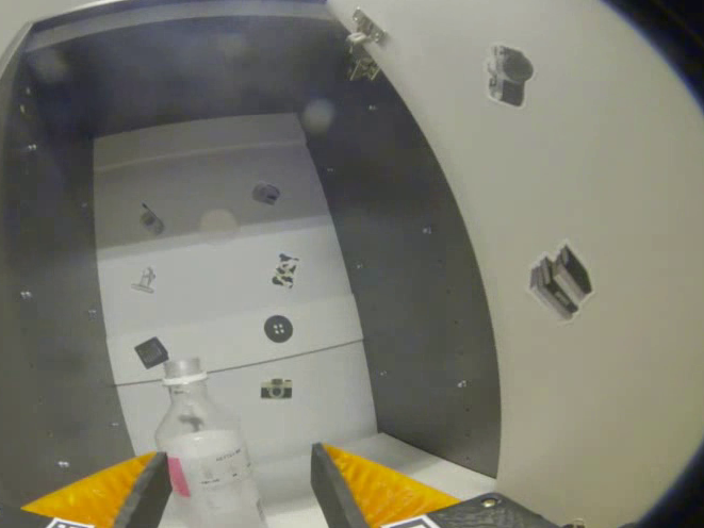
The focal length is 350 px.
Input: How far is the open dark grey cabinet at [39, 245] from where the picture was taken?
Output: 222mm
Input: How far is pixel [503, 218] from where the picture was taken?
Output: 230mm
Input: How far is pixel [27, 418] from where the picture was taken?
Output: 135mm
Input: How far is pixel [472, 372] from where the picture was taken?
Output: 300mm
